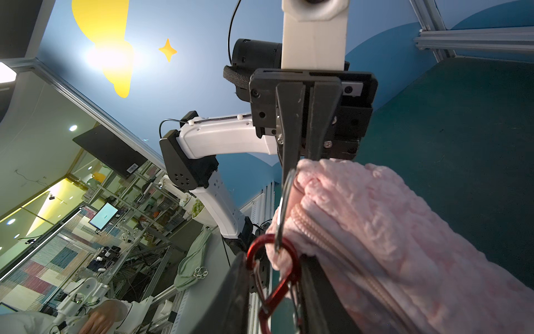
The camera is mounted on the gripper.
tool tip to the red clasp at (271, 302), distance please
0.6 inches
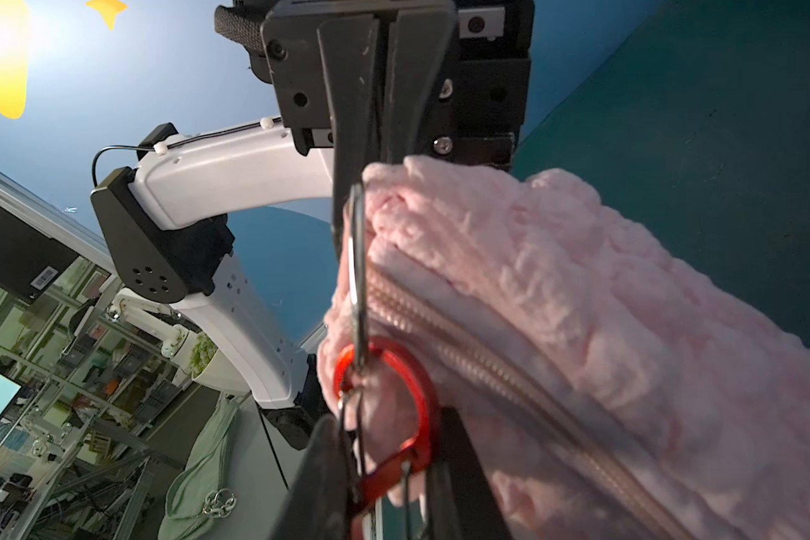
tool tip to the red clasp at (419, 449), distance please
0.9 inches
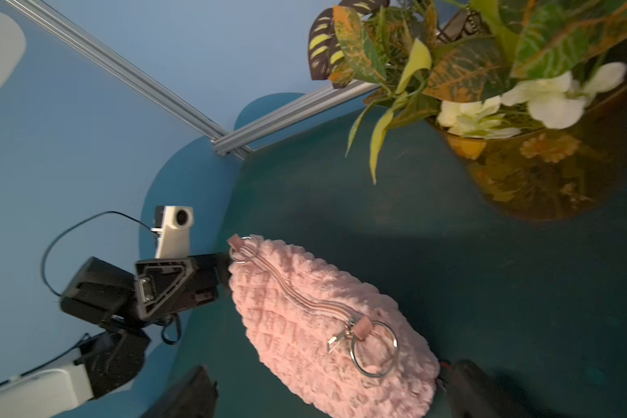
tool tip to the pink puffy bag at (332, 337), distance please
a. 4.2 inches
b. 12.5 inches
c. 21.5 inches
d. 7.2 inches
d
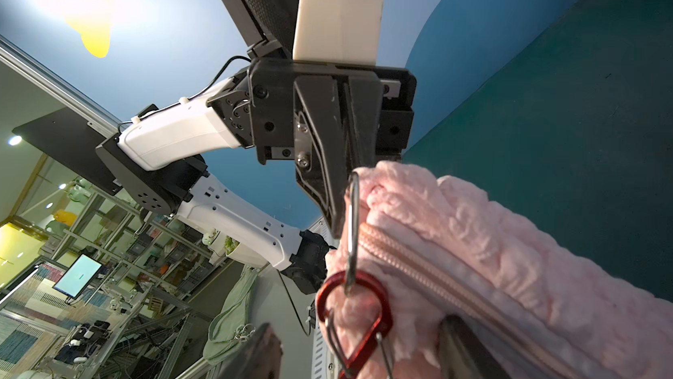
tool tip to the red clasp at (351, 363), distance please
0.3 inches
